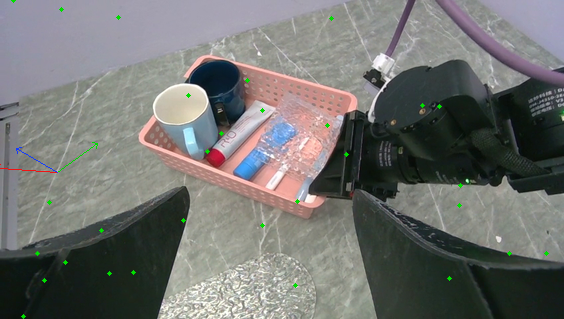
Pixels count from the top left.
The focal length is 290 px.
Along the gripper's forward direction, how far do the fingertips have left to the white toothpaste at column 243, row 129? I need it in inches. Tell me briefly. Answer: The white toothpaste at column 243, row 129: 11.1 in.
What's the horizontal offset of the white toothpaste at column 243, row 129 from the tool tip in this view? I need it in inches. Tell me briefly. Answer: Something like 2.5 in left.
